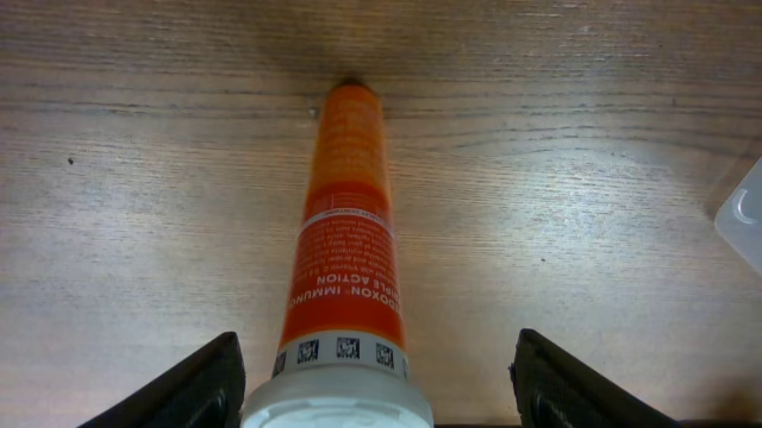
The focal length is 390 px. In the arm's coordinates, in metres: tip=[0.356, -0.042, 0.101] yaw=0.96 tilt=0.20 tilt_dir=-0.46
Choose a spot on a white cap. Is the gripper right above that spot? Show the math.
White cap: pixel (339, 396)
Where the gripper would land: (374, 141)
Error right in the image ≈ -0.007 m
Error up in the image ≈ 0.023 m (measured parallel to the ground, though from here the point appears below the landing spot)
Image right, in the arm's axes = (cos(yaw), sin(yaw)) = (cos(0.96), sin(0.96)) = (0.574, 0.819)
Image up, in the arm's axes = (-sin(yaw), cos(yaw)) = (-0.819, 0.574)
Move = error right * image right + error up * image up = -0.007 * (0.574, 0.819) + 0.023 * (-0.819, 0.574) = (-0.023, 0.007) m
Goal = tip + move = (0.356, -0.042) + (-0.023, 0.007) = (0.333, -0.035) m
Distance to move = sqrt((-0.023)^2 + 0.007^2) = 0.024 m
Lined up (within 0.02 m)? 0.024 >= 0.02, so no
